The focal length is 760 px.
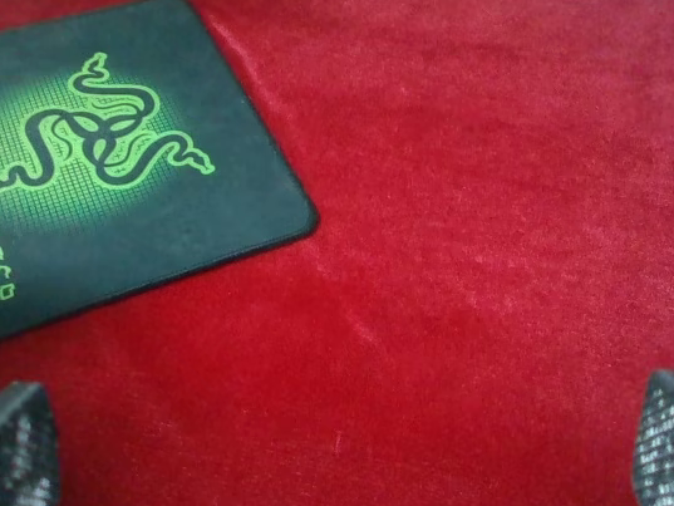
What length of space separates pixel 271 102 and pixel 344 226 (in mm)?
125

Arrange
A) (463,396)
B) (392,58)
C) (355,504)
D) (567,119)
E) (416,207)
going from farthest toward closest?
1. (392,58)
2. (567,119)
3. (416,207)
4. (463,396)
5. (355,504)

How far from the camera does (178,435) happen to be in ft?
1.27

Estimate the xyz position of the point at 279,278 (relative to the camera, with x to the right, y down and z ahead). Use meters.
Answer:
(-0.034, 0.015, 0.449)

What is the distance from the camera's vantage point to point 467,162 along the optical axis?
51.2cm

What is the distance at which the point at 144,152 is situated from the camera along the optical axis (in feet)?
1.66

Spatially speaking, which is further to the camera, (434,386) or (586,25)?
(586,25)

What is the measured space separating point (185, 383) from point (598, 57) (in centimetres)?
39.5

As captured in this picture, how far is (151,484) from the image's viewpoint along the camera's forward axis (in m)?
0.37

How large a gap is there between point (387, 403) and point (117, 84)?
0.31 m

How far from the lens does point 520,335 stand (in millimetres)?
430

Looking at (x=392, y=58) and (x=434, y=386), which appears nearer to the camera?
(x=434, y=386)

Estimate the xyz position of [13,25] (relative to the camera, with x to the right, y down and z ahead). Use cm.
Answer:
(-25.1, -17.6, 59.2)

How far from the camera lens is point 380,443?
389 mm

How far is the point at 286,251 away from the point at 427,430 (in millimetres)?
136

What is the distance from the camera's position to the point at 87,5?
610 mm

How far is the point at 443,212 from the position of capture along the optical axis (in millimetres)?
484

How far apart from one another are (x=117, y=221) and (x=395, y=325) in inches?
7.17

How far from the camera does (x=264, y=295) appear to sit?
44.1 centimetres

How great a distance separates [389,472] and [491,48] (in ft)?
1.14

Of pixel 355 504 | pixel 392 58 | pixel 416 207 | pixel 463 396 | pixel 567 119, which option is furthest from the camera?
pixel 392 58

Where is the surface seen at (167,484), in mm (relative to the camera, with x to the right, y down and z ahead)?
(-82, 112, 373)

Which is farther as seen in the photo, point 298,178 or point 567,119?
point 567,119
